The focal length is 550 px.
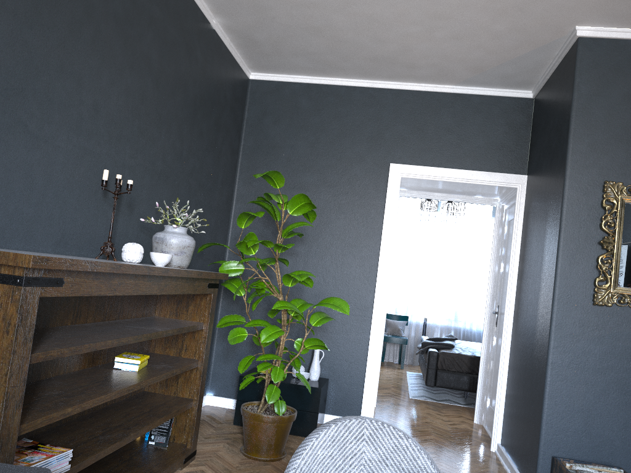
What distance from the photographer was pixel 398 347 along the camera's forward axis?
29.8ft

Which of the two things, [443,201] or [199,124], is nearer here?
[199,124]

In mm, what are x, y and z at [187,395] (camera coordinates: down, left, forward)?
(941, 803, 3414)

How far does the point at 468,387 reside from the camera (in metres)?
6.15

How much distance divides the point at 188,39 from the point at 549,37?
94.8 inches

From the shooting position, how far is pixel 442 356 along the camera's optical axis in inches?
249

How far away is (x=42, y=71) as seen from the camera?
89.1 inches

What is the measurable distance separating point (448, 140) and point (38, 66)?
3.35 meters

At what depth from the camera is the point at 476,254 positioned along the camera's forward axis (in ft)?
29.4

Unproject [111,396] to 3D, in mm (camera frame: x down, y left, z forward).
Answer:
(649, 874, 2337)

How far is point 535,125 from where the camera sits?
175 inches

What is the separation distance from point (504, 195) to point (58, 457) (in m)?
4.37

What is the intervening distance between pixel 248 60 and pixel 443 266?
217 inches

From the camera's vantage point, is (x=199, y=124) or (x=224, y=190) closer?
(x=199, y=124)

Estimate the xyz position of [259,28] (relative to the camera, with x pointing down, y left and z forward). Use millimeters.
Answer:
(-1610, 414, 4060)

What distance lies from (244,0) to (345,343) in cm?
279

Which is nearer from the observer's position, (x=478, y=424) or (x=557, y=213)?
(x=557, y=213)

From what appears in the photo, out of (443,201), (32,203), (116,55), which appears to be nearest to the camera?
(32,203)

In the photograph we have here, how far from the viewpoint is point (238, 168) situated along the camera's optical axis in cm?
495

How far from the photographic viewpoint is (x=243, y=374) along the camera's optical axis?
434 cm

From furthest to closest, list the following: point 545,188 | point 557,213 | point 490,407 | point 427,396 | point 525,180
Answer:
point 427,396 > point 490,407 > point 525,180 > point 545,188 > point 557,213

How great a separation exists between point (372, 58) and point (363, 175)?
98 cm

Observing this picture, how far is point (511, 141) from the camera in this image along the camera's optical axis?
4.62m
